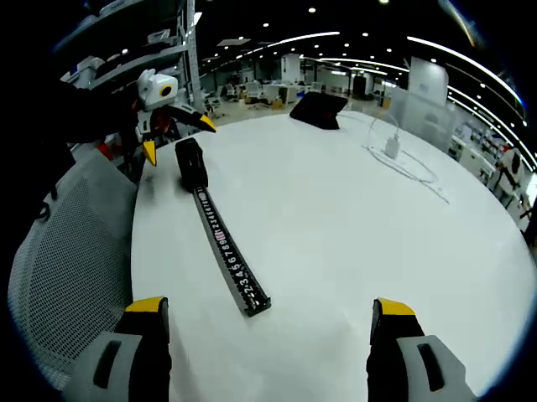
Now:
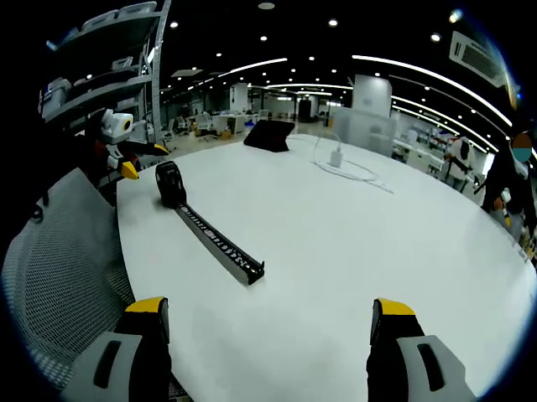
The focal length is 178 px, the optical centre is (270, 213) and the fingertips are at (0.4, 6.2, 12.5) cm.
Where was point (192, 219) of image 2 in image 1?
[206, 211]
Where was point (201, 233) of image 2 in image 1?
[211, 231]
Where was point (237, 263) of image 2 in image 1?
[235, 271]
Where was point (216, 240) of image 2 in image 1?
[225, 245]
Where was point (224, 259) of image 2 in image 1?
[225, 264]
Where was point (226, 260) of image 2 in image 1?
[226, 266]
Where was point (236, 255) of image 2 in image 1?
[236, 262]
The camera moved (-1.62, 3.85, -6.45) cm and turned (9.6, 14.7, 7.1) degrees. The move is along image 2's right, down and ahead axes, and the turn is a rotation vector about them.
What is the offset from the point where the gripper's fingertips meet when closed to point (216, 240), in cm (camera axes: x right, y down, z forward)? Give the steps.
Same point in image 1: (225, 245)
Lens distortion: small
Without the rotation = (225, 245) rotated by (-9.6, -14.7, -7.1) degrees = (175, 292)
Parallax in y = 292 − 240 = 52 px
Pixels from centre = 292 − 213 = 79 px
Depth = (focal length × move down − pixels from centre × move ahead) ÷ parallax = (178 × 3.85 − 79 × (-6.45)) ÷ 52 = (685.3 − (-509.55)) ÷ 52 = 1194.85 ÷ 52 = 23.0 cm
Right of the camera ≈ -7.3 cm
Down from the camera ≈ 3.7 cm
Offset = (right, down, depth) − fingertips = (-7.3, 3.7, 23.0) − (0.4, 6.2, 12.5) = (-7.7, -2.5, 10.5) cm
Is that point where the fingertips would close? no
